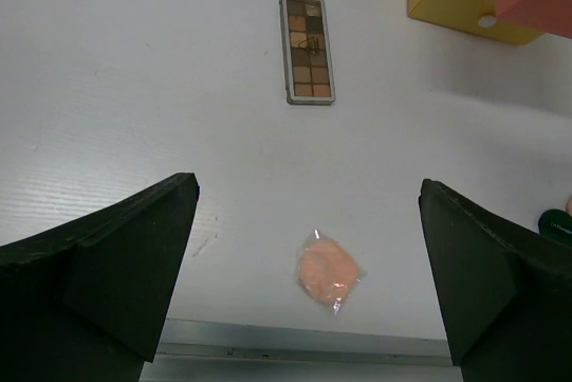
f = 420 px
Give a pixel on a wrapped peach puff, and its distance along the optical axis in mm.
(329, 271), 397 mm
